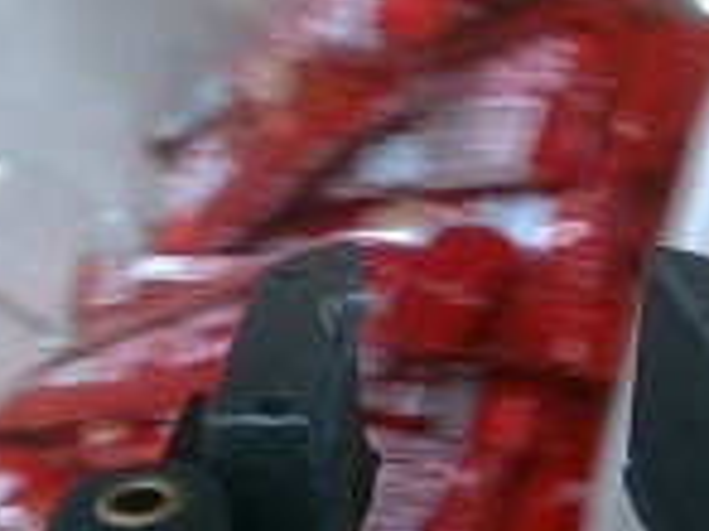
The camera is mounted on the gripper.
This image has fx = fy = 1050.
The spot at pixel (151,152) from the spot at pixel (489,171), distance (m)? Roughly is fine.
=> The distance is about 0.13 meters.
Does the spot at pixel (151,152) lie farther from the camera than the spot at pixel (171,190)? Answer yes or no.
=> yes
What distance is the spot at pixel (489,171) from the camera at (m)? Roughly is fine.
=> About 0.16 meters.
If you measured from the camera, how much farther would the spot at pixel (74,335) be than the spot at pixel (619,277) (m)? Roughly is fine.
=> By about 0.09 meters.
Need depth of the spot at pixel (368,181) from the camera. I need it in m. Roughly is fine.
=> It's 0.18 meters away.
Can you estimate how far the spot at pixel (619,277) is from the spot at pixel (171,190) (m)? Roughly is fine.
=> Approximately 0.11 meters.
